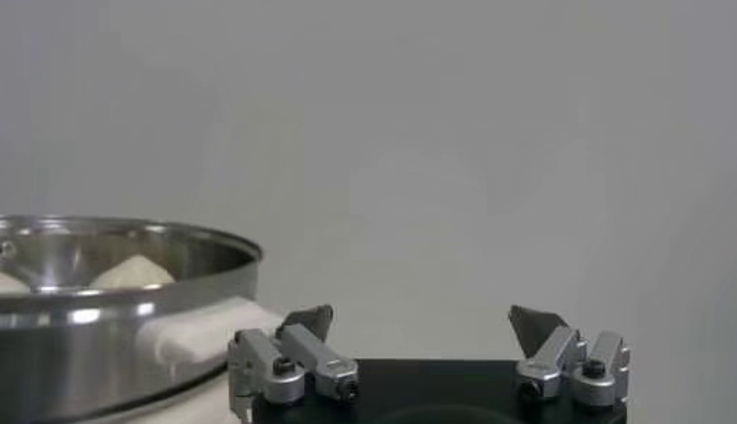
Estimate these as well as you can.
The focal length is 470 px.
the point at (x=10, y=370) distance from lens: 25.0 cm.
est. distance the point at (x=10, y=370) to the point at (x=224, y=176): 46.3 cm.
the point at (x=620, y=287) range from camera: 51.1 cm.
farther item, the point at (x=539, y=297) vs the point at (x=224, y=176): The point at (x=224, y=176).
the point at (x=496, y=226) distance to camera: 56.0 cm.
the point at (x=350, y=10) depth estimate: 61.5 cm.
